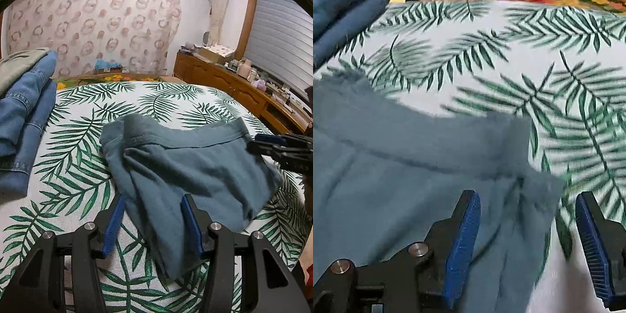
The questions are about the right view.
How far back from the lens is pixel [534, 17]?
30.0 centimetres.
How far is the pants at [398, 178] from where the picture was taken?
17.7 centimetres.
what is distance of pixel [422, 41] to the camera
31.3 centimetres.
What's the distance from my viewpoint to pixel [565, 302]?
12.5 centimetres.
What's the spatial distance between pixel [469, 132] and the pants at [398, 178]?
5.9 centimetres.
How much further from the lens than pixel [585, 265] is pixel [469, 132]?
6.1 centimetres.
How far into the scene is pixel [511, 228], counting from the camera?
15.1 centimetres.
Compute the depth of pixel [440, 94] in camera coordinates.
24.1 centimetres.
